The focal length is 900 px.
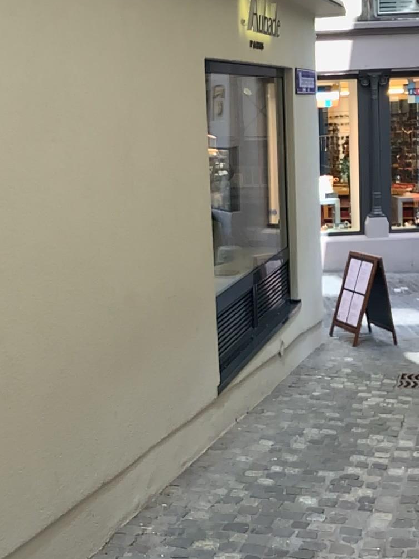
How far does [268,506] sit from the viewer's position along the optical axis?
13.8 feet

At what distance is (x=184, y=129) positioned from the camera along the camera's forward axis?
15.1 ft

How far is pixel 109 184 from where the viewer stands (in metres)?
3.74

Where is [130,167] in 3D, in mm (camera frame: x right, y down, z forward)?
(-347, -492, 3941)

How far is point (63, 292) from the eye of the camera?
340 cm

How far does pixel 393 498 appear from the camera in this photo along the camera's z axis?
14.0 feet

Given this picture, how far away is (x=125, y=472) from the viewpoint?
13.3 feet

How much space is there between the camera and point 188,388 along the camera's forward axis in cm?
482

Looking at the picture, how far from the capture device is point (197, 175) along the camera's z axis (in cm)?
475

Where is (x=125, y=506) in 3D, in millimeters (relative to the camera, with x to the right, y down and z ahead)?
(-361, 988, 4034)

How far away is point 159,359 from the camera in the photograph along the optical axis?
441 cm
